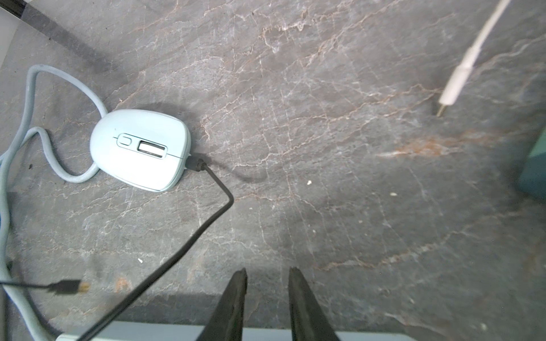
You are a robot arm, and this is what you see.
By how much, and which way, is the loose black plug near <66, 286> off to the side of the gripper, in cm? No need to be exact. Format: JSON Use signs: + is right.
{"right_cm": -19}

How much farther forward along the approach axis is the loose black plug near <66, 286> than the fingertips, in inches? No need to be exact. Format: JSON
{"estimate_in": 2}

